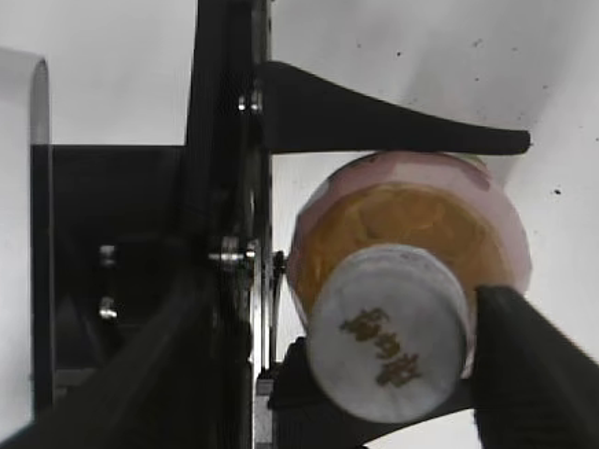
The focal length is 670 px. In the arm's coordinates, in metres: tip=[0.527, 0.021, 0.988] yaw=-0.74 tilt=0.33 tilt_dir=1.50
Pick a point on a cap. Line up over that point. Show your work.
Cap: pixel (390, 332)
Spot straight below the gripper: (344, 340)
Offset right in the picture ≈ 0.009 m
Offset up in the picture ≈ 0.002 m
Picture right, in the arm's axes = (cos(yaw), sin(yaw)) = (cos(-0.74), sin(-0.74)) = (0.738, -0.674)
Picture up, in the arm's axes = (-sin(yaw), cos(yaw)) = (0.674, 0.738)
Move = offset right × picture right + offset up × picture up = 0.009 × (0.738, -0.674) + 0.002 × (0.674, 0.738) = (0.008, -0.005) m
Goal = tip + move = (0.527, 0.021) + (0.008, -0.005) = (0.535, 0.016) m
Distance to move = √(0.008² + (-0.005)²) = 0.009 m
Lined up already (within 0.02 m)? 0.009 < 0.02, so yes
